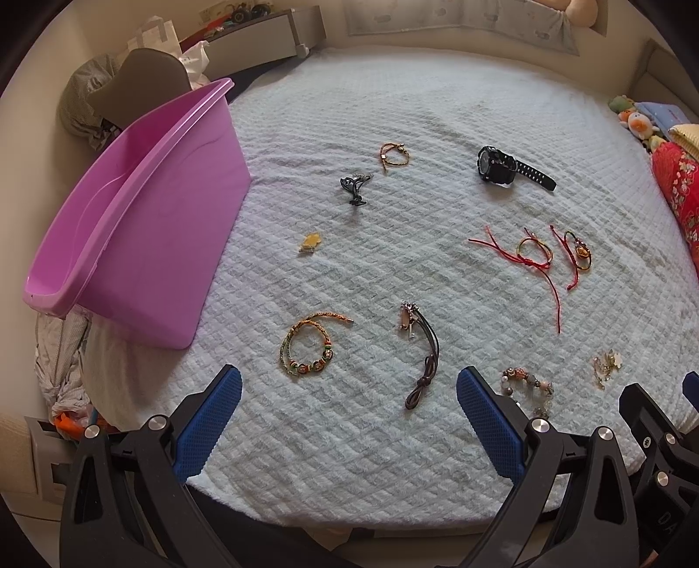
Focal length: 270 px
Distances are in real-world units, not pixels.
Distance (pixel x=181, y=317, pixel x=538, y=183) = 538 mm
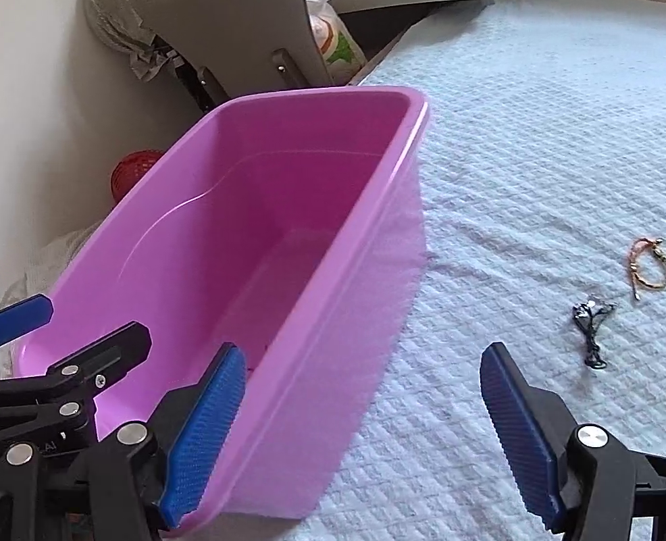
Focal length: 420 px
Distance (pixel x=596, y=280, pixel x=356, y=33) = 925 mm
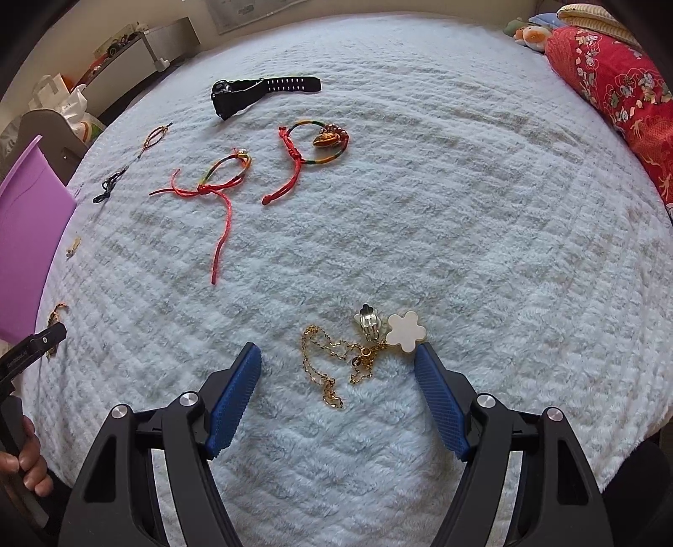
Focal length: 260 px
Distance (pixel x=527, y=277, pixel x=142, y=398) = 244 mm
